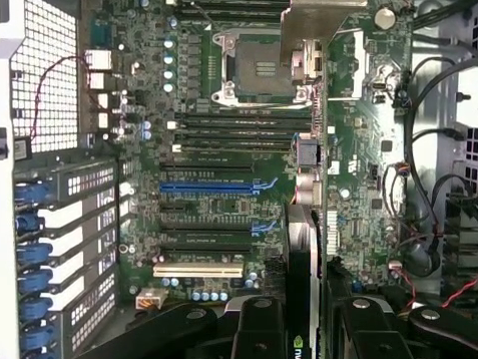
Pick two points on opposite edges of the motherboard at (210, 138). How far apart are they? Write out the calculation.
Physical span ≈ 29.3 cm
Opposite edges: (97, 138), (402, 138)
Apparent span = 402 - 97 = 305 px
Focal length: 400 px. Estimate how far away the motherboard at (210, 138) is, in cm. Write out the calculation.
Distance = focal length * physical span / apparent span = 400 * 29.3 / 305 = 38.4 cm
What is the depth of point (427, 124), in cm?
40.0
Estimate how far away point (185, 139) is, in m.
0.38
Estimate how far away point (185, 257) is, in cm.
38.9
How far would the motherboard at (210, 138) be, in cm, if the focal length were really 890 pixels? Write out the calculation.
Distance = focal length * physical span / apparent span = 890 * 29.3 / 305 = 85.5 cm
